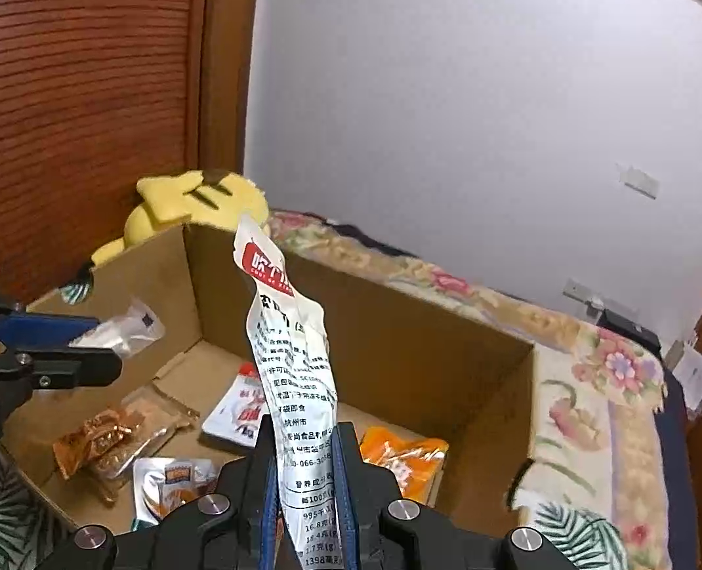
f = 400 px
- Which object, the long white printed packet at pixel [290, 361] or the wooden slatted door at pixel [52, 52], has more distance to the camera?
= wooden slatted door
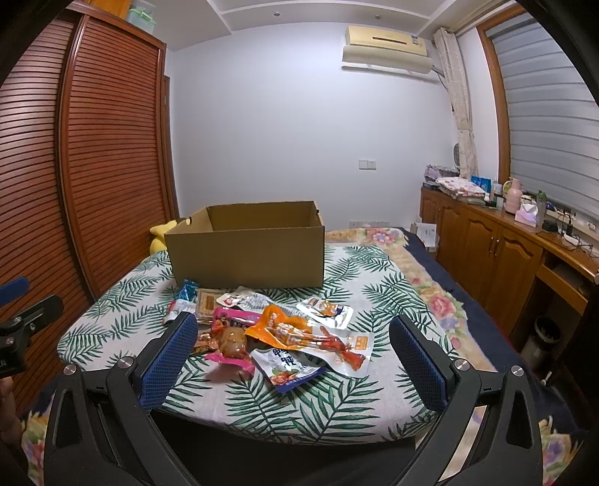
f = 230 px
- Which object, the blue-and-white pack at pixel [288, 368] or the orange pack at pixel [288, 329], has more distance to the camera?
= orange pack
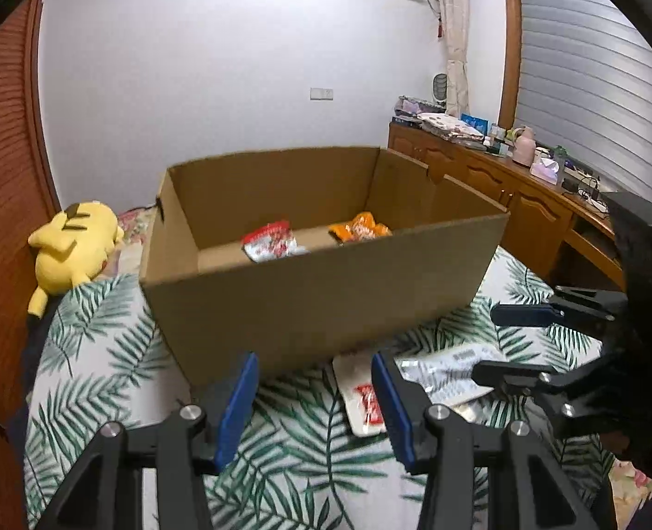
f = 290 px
- Which object, the bed cover at pixel [101, 370] or the orange snack packet at pixel [360, 226], has more distance to the camera?
= orange snack packet
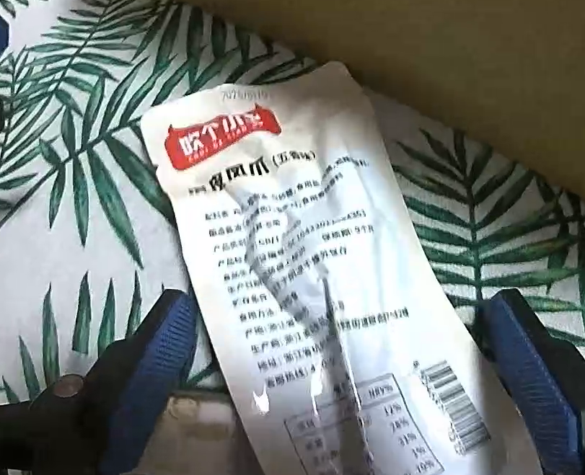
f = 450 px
- Which object, the white snack packet at pixel [309, 277] or the point at [294, 127], has more distance to the camera?
= point at [294, 127]
